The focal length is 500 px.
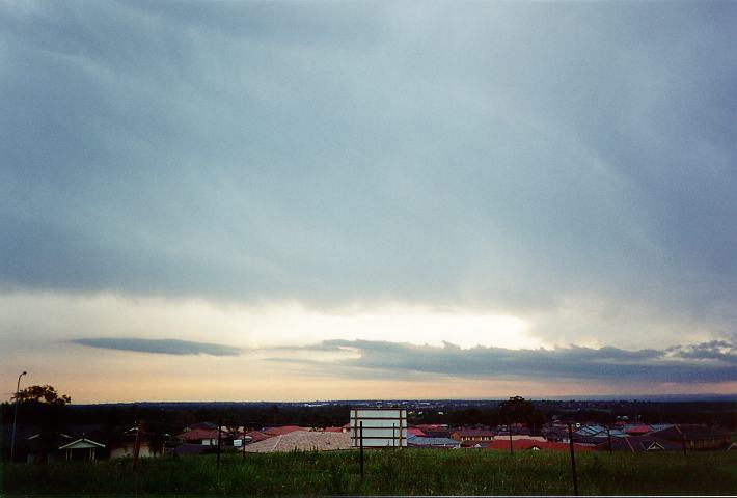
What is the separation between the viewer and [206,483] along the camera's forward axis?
43.6ft

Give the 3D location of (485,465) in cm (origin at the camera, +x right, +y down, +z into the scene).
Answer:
(373, 692, 1591)

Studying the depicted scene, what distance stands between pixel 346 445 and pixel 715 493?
21901 millimetres

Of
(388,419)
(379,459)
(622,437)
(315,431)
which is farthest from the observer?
(622,437)

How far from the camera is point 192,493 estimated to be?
504 inches

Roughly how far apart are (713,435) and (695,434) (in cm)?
495

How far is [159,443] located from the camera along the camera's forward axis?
42.7 meters

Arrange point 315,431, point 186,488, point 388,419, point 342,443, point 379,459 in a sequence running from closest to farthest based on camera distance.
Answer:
point 186,488 → point 379,459 → point 388,419 → point 342,443 → point 315,431

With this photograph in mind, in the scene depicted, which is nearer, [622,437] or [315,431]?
[315,431]

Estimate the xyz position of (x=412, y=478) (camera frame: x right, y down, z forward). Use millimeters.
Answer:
(1193, 6216, 13453)

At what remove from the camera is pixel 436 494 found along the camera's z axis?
11.9 metres

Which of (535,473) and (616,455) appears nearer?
(535,473)

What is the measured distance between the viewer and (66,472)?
1449 centimetres

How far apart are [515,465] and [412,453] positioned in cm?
526

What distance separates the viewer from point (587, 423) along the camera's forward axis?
66.4 meters

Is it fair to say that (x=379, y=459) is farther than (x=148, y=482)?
Yes

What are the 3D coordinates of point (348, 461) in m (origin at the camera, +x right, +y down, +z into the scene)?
(-0.70, 7.36, 17.25)

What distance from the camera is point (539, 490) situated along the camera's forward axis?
12.0 metres

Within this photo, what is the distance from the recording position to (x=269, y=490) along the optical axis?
41.8ft

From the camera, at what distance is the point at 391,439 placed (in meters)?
23.7

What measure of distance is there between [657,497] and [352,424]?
16.1m

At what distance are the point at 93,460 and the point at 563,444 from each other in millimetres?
37991

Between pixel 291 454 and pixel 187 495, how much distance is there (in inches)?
245
